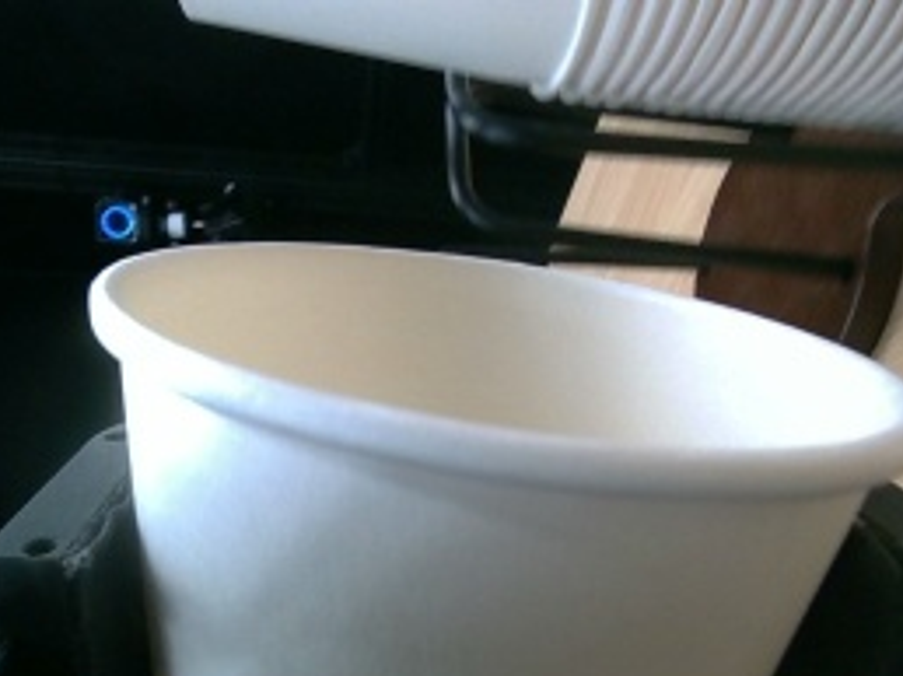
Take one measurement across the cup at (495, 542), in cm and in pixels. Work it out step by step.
Physical span ≈ 5.8 cm
Opposite edges: (145, 542), (841, 542)
Span in the image = 841 − 145 = 696 px
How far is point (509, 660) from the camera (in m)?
0.06
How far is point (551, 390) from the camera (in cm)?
11.5
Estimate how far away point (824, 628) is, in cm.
7.4
